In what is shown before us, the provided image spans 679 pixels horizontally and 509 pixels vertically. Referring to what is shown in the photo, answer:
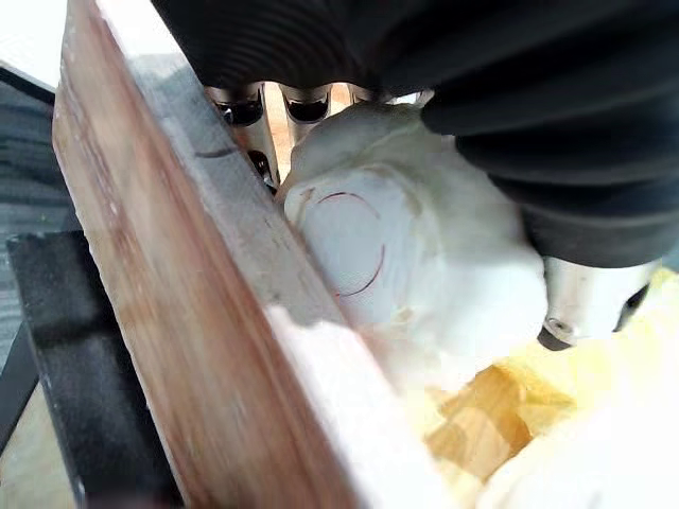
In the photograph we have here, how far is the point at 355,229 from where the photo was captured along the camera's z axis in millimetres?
70

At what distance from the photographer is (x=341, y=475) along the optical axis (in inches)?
2.44

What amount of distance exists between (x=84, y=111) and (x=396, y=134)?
4.71 inches

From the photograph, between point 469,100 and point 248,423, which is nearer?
point 469,100

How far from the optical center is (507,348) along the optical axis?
0.243 feet

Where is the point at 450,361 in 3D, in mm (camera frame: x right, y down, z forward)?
(24, 23, 75)

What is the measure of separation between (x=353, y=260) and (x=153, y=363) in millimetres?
98

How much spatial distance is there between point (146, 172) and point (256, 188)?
0.132 feet

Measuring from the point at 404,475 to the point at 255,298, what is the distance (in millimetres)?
46

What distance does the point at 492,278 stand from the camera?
0.069 m

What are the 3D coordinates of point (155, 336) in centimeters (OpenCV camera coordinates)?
(-6.9, 2.6, 11.4)

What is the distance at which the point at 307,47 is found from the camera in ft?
0.244

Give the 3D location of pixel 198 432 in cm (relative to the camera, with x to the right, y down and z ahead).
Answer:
(-4.8, 5.4, 10.2)

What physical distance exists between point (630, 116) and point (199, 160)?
0.082 m

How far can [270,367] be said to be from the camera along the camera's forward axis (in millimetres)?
68

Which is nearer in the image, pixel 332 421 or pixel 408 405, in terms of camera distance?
pixel 332 421

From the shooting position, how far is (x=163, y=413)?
0.123m

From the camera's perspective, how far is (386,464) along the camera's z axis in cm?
6.2

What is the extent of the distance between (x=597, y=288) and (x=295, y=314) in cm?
6.8

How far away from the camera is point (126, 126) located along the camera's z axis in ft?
0.312
